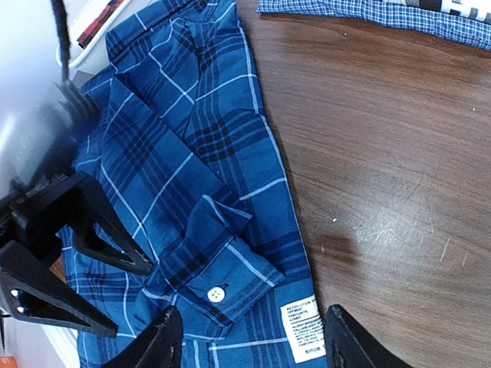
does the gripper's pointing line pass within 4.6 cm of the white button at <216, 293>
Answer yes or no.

No.

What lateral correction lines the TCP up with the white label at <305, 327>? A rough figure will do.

4 cm to the right.

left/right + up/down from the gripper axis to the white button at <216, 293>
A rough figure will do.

Shift 3 cm to the left and 6 cm down.

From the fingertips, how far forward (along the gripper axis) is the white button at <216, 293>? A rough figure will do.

7 cm or so.

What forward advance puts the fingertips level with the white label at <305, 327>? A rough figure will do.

5 cm or so.

